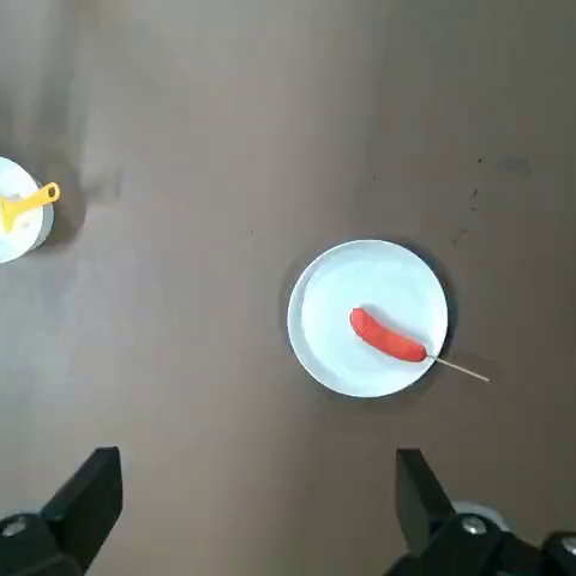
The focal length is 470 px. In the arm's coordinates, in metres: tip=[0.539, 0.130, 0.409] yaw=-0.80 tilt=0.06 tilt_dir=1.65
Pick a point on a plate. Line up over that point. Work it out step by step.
Plate: pixel (323, 348)
Where the gripper would land: (297, 310)
Error right in the picture ≈ 0.030 m
Error up in the picture ≈ -0.046 m
Picture right, in the arm's axes = (cos(yaw), sin(yaw)) = (cos(-0.80), sin(-0.80)) = (0.697, -0.717)
Picture up, in the arm's axes = (-sin(yaw), cos(yaw)) = (0.717, 0.697)
Move = error right × picture right + error up × picture up = 0.030 × (0.697, -0.717) + (-0.046) × (0.717, 0.697) = (-0.012, -0.054) m
New position = tip + move = (0.539, 0.130) + (-0.012, -0.054) = (0.527, 0.076) m
Distance to move = √((-0.012)² + (-0.054)²) = 0.055 m
Lined up already (within 0.02 m)? 0.055 ≥ 0.02, so no
